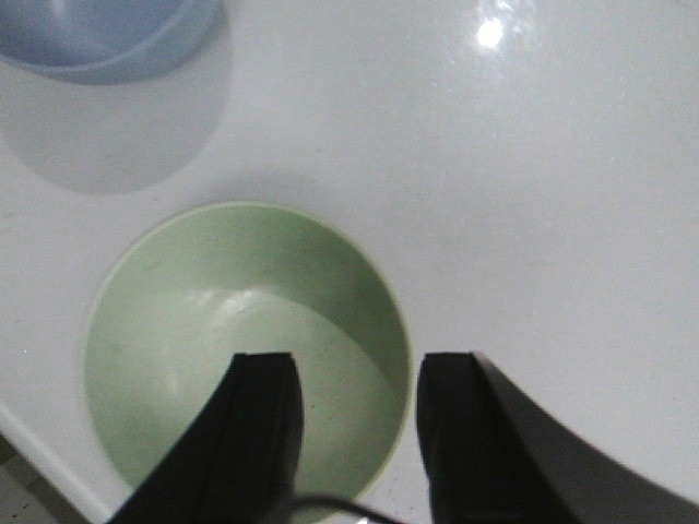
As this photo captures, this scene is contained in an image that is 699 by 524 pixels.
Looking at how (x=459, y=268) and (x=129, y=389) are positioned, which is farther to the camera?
(x=459, y=268)

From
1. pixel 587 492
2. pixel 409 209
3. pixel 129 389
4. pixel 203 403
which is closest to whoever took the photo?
pixel 587 492

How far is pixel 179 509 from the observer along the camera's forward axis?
7.2 cm

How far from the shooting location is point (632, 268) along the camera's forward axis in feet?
0.855

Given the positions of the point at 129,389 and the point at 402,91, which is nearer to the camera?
the point at 129,389

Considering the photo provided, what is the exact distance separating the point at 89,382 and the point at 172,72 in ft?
0.550

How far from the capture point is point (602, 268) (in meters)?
0.262

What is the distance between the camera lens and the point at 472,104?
27.7 centimetres

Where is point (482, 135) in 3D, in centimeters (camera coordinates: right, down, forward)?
(6.9, -5.8, 27.5)

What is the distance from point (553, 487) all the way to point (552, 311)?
0.671ft

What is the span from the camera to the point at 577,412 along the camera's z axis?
0.254 meters

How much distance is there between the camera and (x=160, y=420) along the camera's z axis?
236 millimetres

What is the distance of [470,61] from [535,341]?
0.145m

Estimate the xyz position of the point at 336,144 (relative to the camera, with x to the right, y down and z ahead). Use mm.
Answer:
(-5, -55, 280)

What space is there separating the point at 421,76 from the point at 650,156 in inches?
4.72

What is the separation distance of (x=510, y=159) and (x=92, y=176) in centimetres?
21.8

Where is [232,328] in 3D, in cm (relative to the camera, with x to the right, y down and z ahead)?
(-5.4, 3.7, 25.3)

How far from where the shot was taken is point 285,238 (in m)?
0.224

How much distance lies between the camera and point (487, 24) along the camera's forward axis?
0.924 ft

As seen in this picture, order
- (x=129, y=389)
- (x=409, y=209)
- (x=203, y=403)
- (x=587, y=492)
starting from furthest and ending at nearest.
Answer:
1. (x=409, y=209)
2. (x=203, y=403)
3. (x=129, y=389)
4. (x=587, y=492)

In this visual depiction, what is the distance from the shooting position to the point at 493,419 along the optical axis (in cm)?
9.0

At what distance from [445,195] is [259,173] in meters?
0.097
